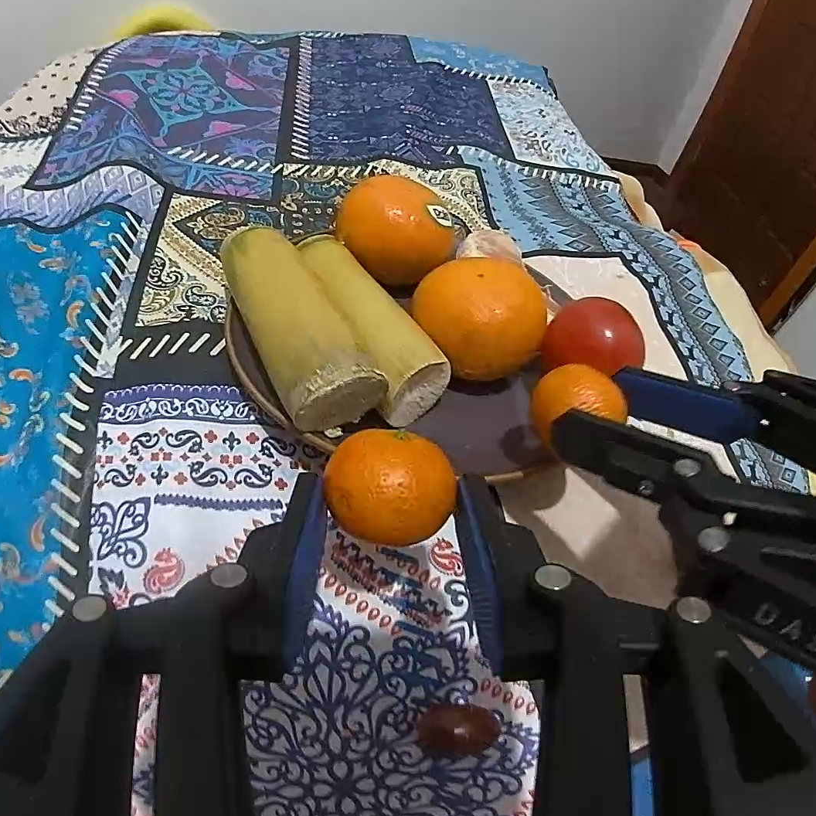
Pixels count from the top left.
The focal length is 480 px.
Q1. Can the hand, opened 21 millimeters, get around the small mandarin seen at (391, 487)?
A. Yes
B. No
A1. B.

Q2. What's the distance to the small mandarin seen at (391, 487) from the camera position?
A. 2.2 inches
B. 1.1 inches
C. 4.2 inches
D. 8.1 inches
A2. C.

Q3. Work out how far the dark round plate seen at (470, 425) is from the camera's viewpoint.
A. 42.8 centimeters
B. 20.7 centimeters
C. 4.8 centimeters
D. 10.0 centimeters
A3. B.

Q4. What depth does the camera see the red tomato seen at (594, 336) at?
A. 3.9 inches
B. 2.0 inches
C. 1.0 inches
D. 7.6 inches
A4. D.

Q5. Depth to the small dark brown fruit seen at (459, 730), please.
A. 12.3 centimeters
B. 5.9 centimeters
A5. A.

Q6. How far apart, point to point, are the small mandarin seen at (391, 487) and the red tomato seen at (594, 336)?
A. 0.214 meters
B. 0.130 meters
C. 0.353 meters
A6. B.

